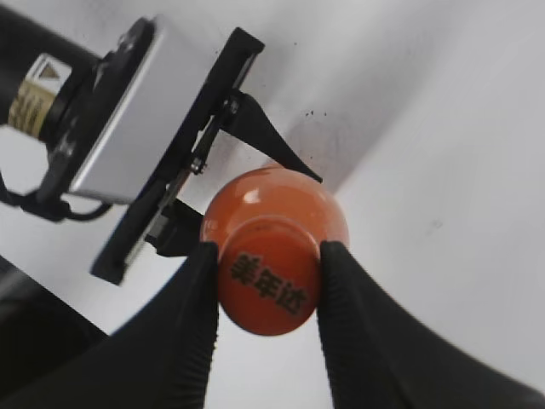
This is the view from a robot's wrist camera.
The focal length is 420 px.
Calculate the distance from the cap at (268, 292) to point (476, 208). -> 0.292m.
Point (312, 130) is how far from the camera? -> 0.353m.
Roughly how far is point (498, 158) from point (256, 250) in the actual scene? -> 0.301m.
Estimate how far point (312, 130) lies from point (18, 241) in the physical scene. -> 0.281m.
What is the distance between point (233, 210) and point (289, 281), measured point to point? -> 0.057m.
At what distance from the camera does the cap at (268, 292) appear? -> 0.114m.
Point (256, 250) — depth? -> 0.114m.
